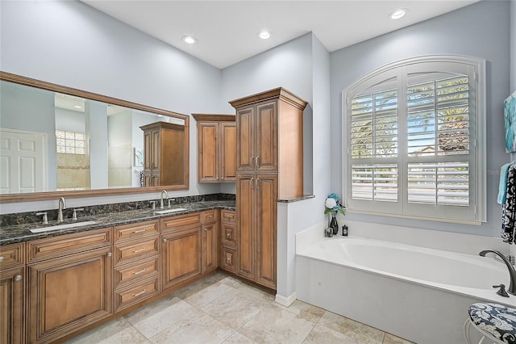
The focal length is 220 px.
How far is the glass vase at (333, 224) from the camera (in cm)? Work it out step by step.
Edges: (332, 213), (335, 235)
Real size ≈ 30.5 cm
Apparent size = √((335 - 332)² + (235 - 213)²) = 22 px
Depth = focal length · real size / apparent size = 220 · 30.5 / 22 = 305.0 cm
